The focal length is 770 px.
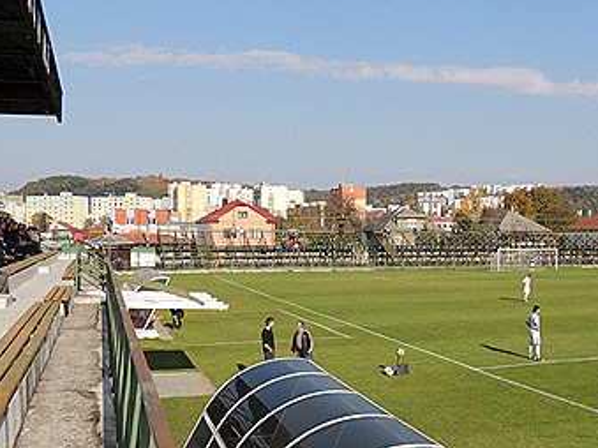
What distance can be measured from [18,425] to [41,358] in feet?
8.76

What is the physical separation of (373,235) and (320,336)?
45515 mm

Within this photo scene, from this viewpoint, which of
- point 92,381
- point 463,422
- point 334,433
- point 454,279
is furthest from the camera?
point 454,279

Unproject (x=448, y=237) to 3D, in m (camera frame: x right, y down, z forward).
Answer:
(15.13, 1.35, 76.72)

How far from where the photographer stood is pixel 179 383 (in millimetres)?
16548

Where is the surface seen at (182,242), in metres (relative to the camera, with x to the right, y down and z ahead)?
(-9.90, 1.62, 67.66)

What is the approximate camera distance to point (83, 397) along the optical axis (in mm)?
8141

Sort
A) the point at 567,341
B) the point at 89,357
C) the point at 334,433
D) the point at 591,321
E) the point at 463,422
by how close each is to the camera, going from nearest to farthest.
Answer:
the point at 334,433
the point at 89,357
the point at 463,422
the point at 567,341
the point at 591,321

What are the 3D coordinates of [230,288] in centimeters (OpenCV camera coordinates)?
(-367, 350, 4229)

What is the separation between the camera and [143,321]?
2245 cm

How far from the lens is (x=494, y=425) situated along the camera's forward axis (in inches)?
496

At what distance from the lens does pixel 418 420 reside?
13.1m

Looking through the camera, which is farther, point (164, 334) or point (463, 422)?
point (164, 334)

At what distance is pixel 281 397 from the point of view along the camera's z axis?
607cm

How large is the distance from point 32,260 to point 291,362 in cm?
2252

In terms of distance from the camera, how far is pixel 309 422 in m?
5.41

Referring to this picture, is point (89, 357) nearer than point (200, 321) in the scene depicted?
Yes

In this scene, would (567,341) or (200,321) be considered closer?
(567,341)

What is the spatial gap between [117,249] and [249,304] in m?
21.9

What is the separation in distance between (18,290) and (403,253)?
50.9 metres

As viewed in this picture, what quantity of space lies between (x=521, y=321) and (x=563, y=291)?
1548cm

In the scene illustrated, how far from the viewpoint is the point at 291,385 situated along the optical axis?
20.7ft

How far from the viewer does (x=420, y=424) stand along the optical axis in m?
12.8
